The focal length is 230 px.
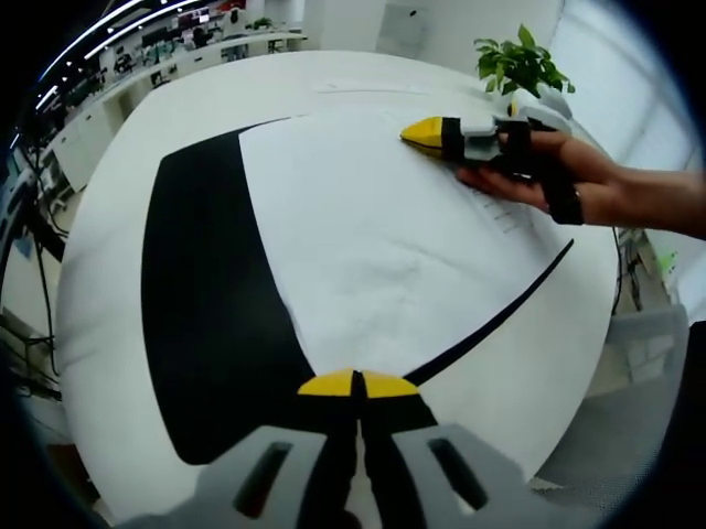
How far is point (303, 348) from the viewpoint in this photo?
12.5 centimetres

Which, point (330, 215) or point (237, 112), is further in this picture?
point (237, 112)

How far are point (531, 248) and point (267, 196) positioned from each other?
0.25 metres

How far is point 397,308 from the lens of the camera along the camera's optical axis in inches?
5.60

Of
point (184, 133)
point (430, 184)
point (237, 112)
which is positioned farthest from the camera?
point (237, 112)

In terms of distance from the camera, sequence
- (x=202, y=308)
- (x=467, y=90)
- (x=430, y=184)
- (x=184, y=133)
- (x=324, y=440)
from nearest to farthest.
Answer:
(x=324, y=440) < (x=202, y=308) < (x=430, y=184) < (x=184, y=133) < (x=467, y=90)

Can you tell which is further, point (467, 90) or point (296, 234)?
point (467, 90)

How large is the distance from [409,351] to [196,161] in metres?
0.28

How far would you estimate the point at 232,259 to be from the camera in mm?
147

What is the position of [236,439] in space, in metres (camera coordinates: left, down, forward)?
(0.068, 0.100, 0.092)

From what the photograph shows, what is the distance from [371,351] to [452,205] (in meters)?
0.15

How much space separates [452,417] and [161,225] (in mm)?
271

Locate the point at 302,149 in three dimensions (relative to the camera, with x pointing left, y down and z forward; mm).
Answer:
(54, -119, 215)

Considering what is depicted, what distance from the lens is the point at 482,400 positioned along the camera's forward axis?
12.1 centimetres

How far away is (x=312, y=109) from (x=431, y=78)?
573 mm

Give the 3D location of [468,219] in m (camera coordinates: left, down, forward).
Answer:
(-0.102, -0.040, 0.190)

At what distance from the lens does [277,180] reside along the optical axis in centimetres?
18.8

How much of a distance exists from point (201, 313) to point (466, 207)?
0.23 meters

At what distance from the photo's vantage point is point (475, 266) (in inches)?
6.52

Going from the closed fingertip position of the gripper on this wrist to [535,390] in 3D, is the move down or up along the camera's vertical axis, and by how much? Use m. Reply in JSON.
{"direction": "down", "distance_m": 0.045}

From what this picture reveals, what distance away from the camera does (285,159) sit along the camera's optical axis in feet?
0.67

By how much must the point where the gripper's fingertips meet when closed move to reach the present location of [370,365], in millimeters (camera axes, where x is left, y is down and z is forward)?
(-5, -1, 8)

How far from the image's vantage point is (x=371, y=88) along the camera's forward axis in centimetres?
36.6

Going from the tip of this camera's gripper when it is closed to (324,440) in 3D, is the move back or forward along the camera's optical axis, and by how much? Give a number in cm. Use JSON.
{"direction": "back", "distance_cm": 5.6}

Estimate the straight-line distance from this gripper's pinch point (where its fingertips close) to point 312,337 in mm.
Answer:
35

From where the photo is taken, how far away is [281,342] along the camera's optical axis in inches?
4.97

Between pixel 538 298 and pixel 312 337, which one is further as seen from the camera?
pixel 538 298
